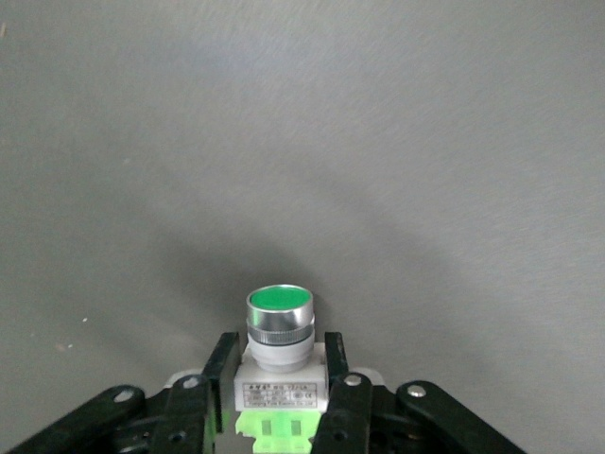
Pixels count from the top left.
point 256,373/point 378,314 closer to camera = point 256,373
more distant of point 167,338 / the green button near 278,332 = point 167,338
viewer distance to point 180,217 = 170 millimetres
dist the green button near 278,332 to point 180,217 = 72 millimetres
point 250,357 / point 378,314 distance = 62 millimetres
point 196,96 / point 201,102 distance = 4 millimetres
